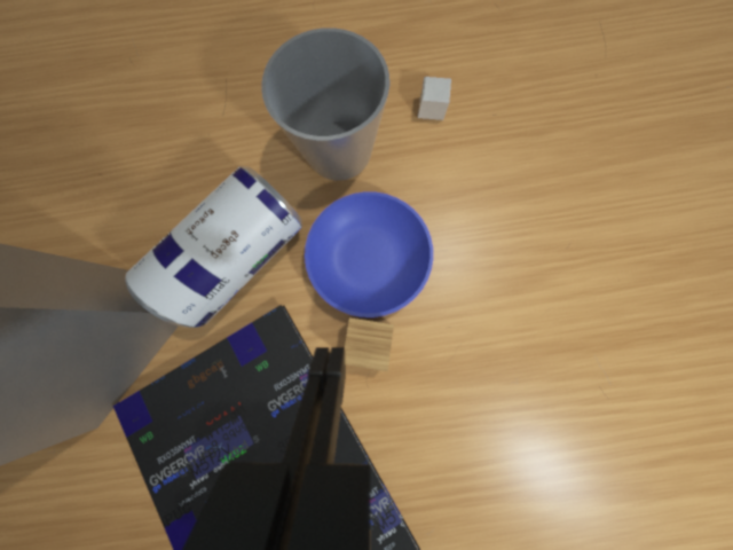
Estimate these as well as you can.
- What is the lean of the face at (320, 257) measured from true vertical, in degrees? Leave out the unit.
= 46
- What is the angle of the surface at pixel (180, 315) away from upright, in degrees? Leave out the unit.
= 36
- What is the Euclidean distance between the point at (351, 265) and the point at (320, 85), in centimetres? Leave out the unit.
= 15.6
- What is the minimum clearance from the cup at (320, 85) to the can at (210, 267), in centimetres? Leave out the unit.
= 3.5
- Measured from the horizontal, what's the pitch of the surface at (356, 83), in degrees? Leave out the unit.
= 80
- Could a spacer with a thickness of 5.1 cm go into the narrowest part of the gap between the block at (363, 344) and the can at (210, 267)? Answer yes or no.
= yes
